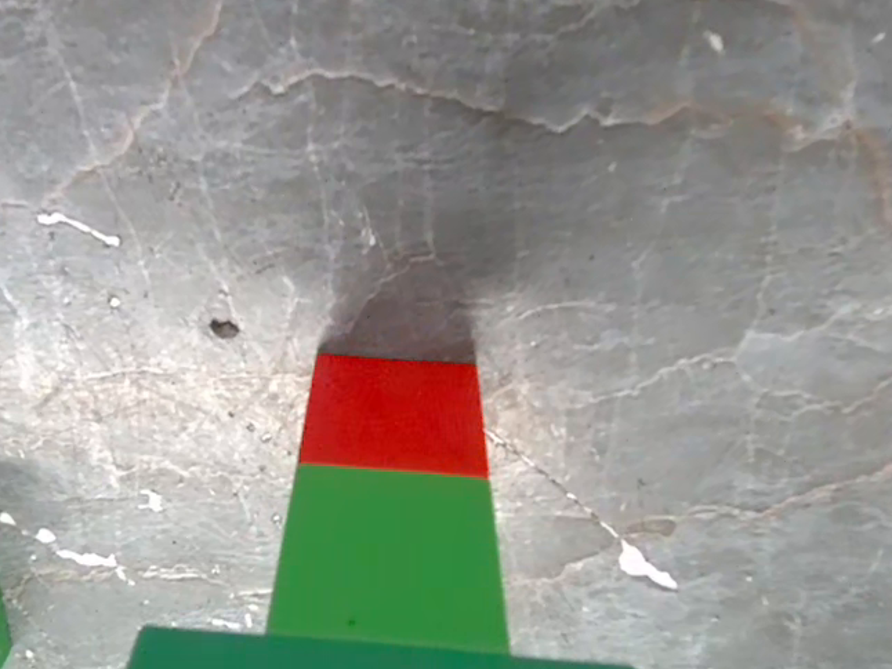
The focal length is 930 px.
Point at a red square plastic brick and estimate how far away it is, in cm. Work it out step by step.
Position in the image: (392, 413)
Endpoints: (309, 408), (483, 422)
Span in pixels = √((483 - 309)² + (422 - 408)²) = 175 px
Physical span ≈ 3.1 cm
Depth = focal length · physical span / span in pixels = 930 · 3.1 / 175 = 16.5 cm
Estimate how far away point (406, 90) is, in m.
0.159
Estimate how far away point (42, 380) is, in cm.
19.2
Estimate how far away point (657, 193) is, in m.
0.165
